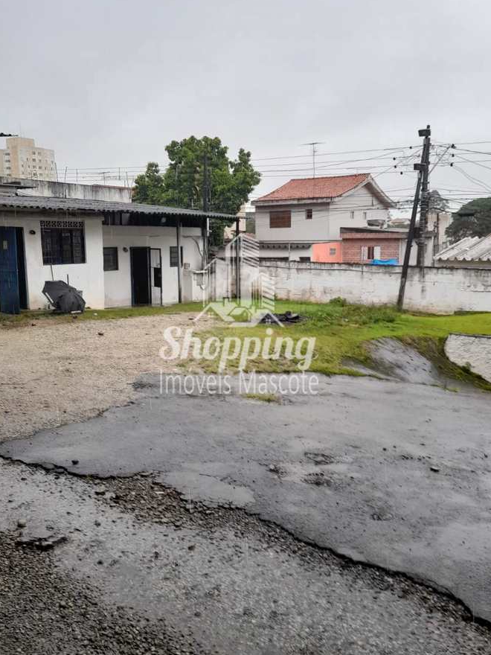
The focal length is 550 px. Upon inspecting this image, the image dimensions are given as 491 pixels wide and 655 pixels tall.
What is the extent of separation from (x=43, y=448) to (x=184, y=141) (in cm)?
2884

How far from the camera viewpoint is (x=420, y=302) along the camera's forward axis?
70.2 ft

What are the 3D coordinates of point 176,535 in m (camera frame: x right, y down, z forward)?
(-0.50, 1.52, 4.06)

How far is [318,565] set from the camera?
151 inches

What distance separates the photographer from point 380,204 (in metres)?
35.7

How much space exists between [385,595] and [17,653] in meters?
2.19

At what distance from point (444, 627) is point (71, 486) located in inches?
118

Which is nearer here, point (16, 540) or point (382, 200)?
point (16, 540)

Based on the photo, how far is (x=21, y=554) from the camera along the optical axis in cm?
366

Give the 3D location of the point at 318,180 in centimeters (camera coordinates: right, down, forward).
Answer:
(446, -906, 3364)

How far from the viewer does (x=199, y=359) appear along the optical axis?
10251mm

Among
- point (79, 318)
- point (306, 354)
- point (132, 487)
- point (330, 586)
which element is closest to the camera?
point (330, 586)

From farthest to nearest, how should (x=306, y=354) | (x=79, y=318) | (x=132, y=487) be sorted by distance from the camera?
(x=79, y=318), (x=306, y=354), (x=132, y=487)

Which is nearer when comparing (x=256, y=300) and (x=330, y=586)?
(x=330, y=586)

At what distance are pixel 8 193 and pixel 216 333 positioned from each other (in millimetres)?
10212

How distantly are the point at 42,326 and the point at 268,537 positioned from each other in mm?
10174

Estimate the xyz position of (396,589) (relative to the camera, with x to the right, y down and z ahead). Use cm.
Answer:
(99, 171, 365)

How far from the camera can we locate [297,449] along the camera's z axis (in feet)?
19.8

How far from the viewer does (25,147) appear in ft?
137

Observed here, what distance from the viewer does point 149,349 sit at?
1073cm

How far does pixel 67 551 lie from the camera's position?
3726mm

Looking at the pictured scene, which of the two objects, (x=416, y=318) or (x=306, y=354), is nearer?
(x=306, y=354)

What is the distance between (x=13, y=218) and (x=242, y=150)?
18.7 metres
